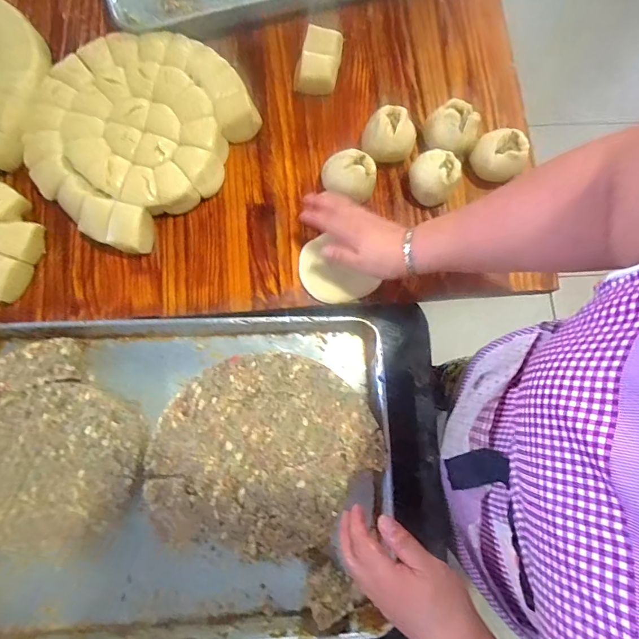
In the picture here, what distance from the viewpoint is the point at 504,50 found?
68.1 centimetres

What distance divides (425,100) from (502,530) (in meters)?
0.62

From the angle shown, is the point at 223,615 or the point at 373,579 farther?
the point at 223,615

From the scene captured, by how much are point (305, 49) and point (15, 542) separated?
768 millimetres

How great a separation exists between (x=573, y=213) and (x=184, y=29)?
23.50 inches

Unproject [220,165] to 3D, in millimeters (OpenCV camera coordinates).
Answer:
(-143, -223, 573)

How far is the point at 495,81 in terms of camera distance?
66.1 centimetres

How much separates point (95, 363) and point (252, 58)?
20.99 inches

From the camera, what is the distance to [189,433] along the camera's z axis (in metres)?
0.51

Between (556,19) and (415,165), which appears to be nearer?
(415,165)

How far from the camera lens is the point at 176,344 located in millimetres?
583

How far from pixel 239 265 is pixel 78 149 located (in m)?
0.27

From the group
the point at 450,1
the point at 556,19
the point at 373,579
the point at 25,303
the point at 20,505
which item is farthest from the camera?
the point at 556,19

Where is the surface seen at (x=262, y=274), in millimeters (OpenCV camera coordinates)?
(-83, -65, 570)

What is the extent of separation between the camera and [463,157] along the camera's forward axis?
1.920 ft

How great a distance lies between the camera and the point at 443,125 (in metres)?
0.57

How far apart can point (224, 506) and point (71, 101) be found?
0.59m

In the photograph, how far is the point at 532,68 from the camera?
5.493 feet

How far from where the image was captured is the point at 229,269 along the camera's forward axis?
1.872 feet

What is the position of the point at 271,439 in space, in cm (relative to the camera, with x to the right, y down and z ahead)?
(-6.2, 15.6, 51.4)

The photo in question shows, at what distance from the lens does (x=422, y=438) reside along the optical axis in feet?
1.91

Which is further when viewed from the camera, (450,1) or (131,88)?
(450,1)

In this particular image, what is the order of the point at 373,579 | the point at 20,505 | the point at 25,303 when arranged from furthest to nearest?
the point at 25,303 > the point at 20,505 > the point at 373,579
